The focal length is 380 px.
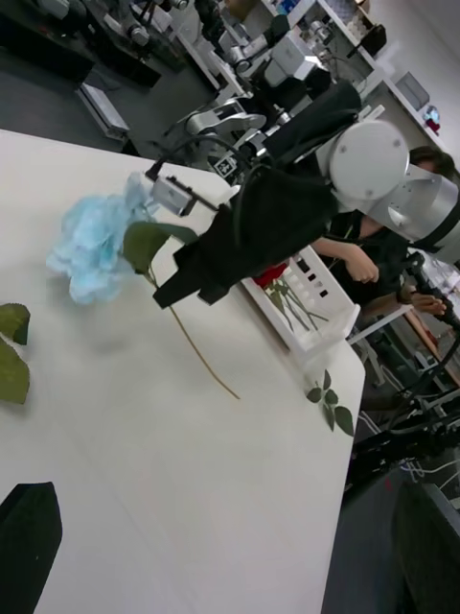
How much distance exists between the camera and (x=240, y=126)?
2157 millimetres

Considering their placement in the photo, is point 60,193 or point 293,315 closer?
point 60,193

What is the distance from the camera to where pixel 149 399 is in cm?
42.4

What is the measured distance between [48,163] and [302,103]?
6.276 ft

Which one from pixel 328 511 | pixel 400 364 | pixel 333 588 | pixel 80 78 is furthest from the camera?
pixel 400 364

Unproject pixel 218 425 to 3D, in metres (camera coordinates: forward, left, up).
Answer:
(0.483, 0.013, -0.152)

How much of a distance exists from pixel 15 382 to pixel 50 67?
271.3 cm

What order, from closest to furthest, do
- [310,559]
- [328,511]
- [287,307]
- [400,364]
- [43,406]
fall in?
1. [43,406]
2. [310,559]
3. [328,511]
4. [287,307]
5. [400,364]

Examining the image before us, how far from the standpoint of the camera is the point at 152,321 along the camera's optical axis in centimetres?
50.8

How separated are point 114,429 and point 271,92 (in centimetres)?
222.7

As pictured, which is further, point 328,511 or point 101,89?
point 101,89

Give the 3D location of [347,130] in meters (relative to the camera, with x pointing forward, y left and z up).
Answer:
(0.316, -0.101, 0.150)

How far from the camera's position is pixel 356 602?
1699mm

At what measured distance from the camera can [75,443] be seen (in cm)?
33.2

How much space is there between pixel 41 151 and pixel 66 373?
36.4 centimetres

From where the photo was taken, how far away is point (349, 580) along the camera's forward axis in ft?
5.760

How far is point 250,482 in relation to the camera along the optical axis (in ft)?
1.529

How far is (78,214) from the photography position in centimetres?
38.6

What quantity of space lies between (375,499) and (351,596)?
81.4 centimetres

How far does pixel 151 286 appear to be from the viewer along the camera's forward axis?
55.3 centimetres

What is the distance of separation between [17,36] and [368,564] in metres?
3.448

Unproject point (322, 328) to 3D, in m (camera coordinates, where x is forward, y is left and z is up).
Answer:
(0.901, -0.226, -0.051)

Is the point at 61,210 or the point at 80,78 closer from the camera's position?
the point at 61,210
